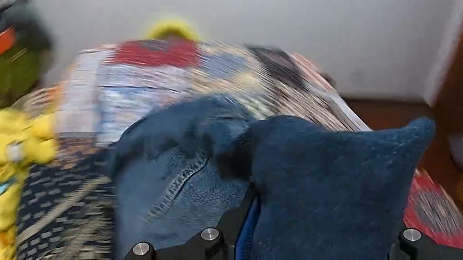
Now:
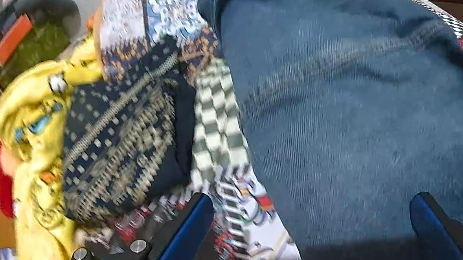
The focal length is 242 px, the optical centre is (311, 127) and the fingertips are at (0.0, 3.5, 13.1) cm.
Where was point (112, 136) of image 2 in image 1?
[58, 236]
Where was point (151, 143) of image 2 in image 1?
out of view
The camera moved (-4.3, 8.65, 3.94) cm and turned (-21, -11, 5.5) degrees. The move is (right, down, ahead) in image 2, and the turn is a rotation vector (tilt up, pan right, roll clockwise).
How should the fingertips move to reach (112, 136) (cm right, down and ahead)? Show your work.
Match in image 1: (58, 236)
Lens distortion: too large to triangulate
Depth ≈ 21.9 cm
Right of the camera ≈ -24.1 cm
Down from the camera ≈ 1.2 cm
Offset = (right, down, depth) - fingertips = (-24.1, 1.2, 21.9) - (0.0, 3.5, 13.1) = (-24.1, -2.3, 8.8) cm
Would closing now pinch that exact spot? no
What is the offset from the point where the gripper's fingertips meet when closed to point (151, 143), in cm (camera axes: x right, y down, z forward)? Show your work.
Match in image 1: out of view, so can't triangulate
Depth ≈ 20.3 cm
Right of the camera ≈ -16.0 cm
Down from the camera ≈ 1.6 cm
Offset = (right, down, depth) - fingertips = (-16.0, 1.6, 20.3) - (0.0, 3.5, 13.1) = (-16.0, -1.9, 7.2) cm
Would closing now pinch that exact spot? no
